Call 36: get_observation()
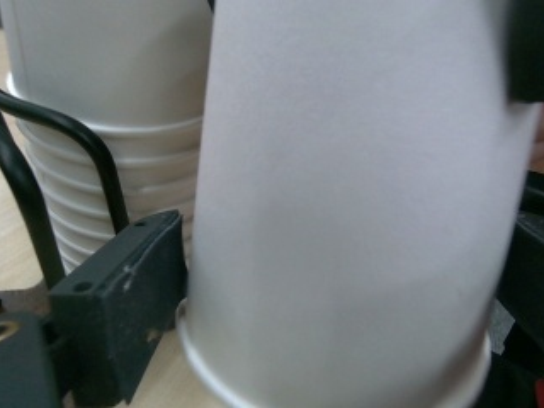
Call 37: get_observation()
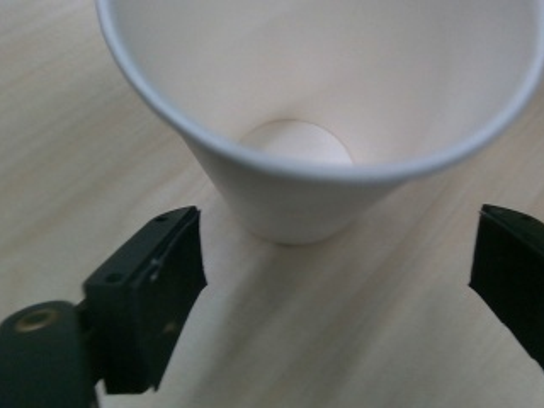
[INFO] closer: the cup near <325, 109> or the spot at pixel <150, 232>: The spot at pixel <150, 232>
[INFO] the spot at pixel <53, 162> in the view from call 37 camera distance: 17.2 centimetres
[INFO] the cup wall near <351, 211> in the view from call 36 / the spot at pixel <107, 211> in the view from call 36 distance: 13.3 centimetres
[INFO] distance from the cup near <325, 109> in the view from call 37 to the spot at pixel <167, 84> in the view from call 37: 9.6 centimetres
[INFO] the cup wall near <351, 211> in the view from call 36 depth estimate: 6.0 centimetres
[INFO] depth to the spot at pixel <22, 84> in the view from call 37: 18.4 centimetres
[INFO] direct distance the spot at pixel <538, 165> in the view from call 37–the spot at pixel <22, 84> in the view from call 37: 26.0 centimetres
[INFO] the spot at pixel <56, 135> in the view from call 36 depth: 14.2 centimetres
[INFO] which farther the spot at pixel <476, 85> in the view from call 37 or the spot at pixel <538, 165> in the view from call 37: The spot at pixel <538, 165> in the view from call 37
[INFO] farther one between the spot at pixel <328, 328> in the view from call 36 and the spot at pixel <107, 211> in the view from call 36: The spot at pixel <107, 211> in the view from call 36
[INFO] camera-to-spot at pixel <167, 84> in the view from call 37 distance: 8.7 centimetres
